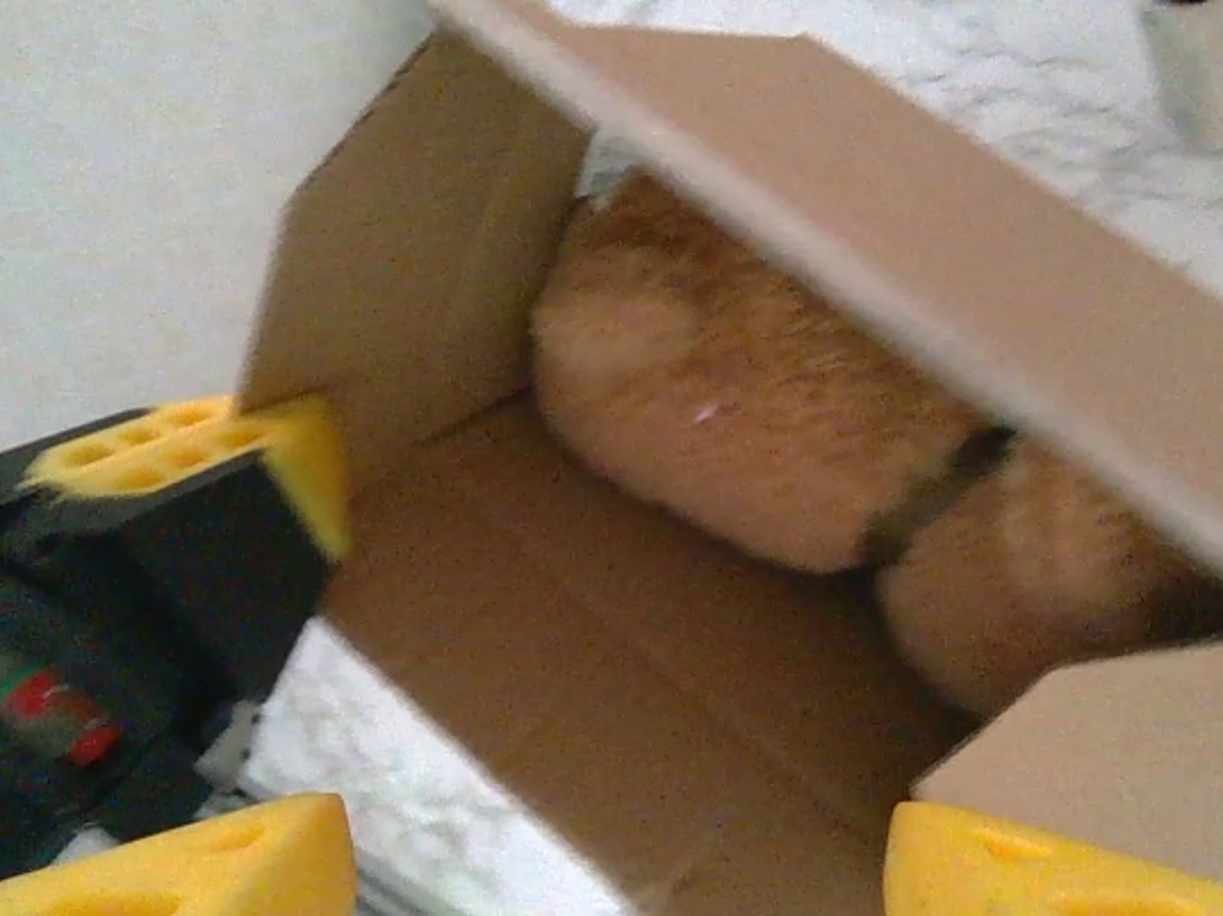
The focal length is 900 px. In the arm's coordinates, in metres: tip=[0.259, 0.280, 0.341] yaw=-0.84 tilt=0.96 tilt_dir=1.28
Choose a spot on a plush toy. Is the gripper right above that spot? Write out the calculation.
Plush toy: pixel (750, 436)
Spot straight below the gripper: (1134, 825)
Gap right in the picture ≈ -0.046 m
Gap up in the picture ≈ 0.100 m
Picture right, in the arm's axes = (cos(yaw), sin(yaw)) = (cos(-0.84), sin(-0.84)) = (0.667, -0.745)
Picture up, in the arm's axes = (-sin(yaw), cos(yaw)) = (0.745, 0.667)
Move = gap right * picture right + gap up * picture up = -0.046 * (0.667, -0.745) + 0.100 * (0.745, 0.667) = (0.044, 0.101) m
Goal = tip + move = (0.259, 0.280) + (0.044, 0.101) = (0.303, 0.381) m
Distance to move = sqrt(0.044^2 + 0.101^2) = 0.110 m
Lined up (within 0.02 m)? 0.110 >= 0.02, so no
